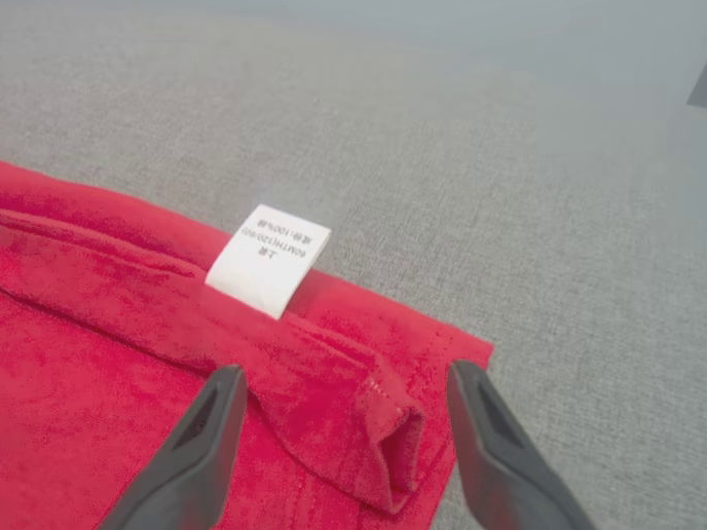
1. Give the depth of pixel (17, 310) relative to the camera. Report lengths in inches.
6.7 inches from the camera.
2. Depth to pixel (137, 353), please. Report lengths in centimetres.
It's about 16.0 centimetres away.
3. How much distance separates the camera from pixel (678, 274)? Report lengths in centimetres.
I'd estimate 20.7 centimetres.
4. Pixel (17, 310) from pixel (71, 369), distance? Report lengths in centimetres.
That's roughly 3.4 centimetres.
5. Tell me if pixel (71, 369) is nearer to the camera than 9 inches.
yes
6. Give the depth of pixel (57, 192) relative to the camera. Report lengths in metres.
Close to 0.180 metres.
